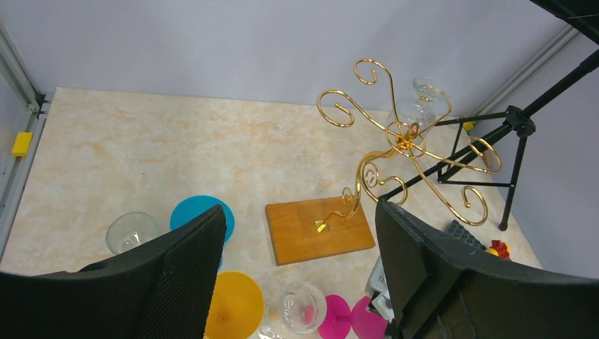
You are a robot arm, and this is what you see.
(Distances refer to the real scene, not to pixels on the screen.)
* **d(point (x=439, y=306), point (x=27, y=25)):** 74 centimetres.
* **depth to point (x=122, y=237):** 44 centimetres.
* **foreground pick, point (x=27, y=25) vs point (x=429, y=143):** Point (x=27, y=25).
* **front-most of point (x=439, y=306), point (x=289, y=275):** Point (x=439, y=306).
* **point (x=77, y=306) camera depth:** 5 centimetres.
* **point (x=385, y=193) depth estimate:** 71 centimetres.
